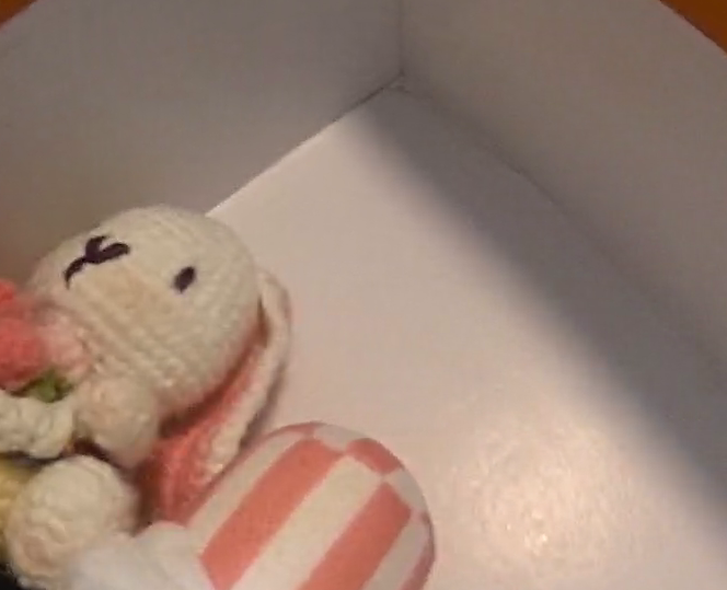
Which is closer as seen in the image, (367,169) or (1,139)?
(1,139)

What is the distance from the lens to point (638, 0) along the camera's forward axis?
0.164 meters

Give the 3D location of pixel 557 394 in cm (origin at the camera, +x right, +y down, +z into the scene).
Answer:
(5.7, 2.7, 23.3)

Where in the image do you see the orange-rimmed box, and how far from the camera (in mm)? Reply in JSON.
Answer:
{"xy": [622, 12], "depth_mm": 171}

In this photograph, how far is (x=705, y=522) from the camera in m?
0.216

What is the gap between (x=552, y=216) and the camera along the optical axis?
0.841ft

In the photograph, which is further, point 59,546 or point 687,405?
point 687,405

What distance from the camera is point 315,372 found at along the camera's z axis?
0.235 metres

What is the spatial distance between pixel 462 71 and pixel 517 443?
0.361 feet

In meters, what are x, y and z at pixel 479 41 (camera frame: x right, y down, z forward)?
(0.034, -0.072, 0.222)

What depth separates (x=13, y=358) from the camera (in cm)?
15.8

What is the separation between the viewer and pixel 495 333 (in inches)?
9.49

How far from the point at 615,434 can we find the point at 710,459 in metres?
0.031

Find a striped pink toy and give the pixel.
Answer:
(315, 532)

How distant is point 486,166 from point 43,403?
16.3 centimetres

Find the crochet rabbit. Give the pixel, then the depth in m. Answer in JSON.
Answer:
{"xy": [140, 330], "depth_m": 0.177}

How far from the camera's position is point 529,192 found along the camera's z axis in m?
0.261

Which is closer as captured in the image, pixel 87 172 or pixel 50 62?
pixel 50 62

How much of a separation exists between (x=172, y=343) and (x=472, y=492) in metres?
0.095

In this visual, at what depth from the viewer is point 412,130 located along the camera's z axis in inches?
10.66
